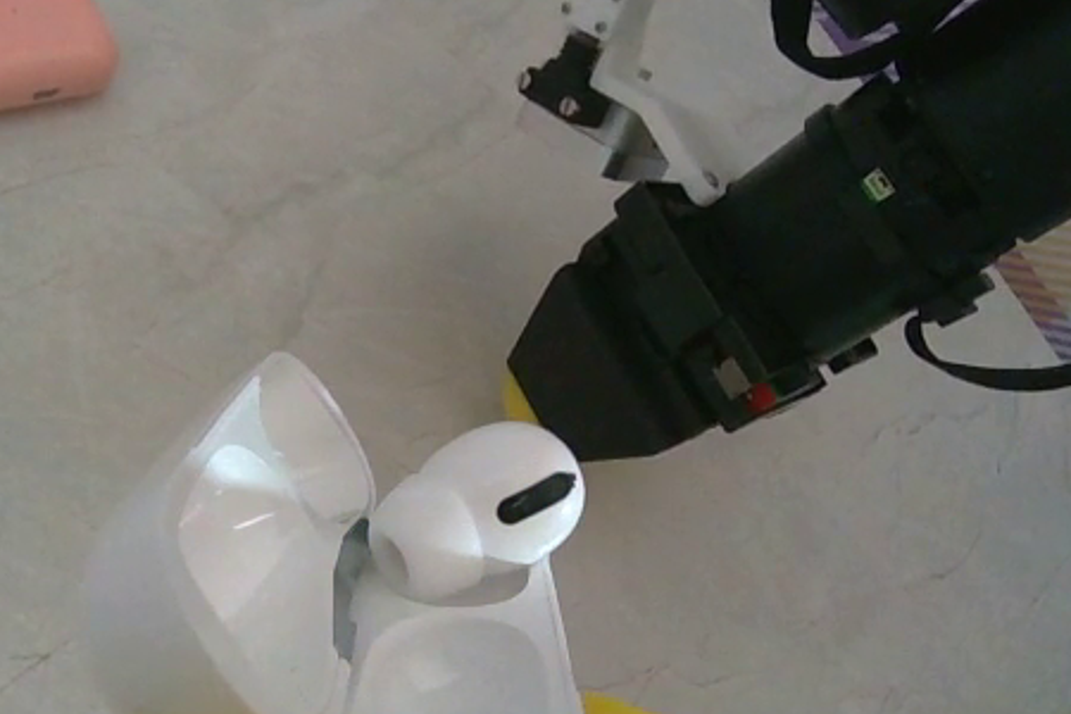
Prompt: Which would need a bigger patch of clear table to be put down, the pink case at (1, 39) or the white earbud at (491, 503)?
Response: the pink case

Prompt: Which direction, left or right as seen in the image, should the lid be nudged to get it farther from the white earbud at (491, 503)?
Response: left

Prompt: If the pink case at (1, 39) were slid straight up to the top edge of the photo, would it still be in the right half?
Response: no

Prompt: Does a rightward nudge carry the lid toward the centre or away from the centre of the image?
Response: toward the centre

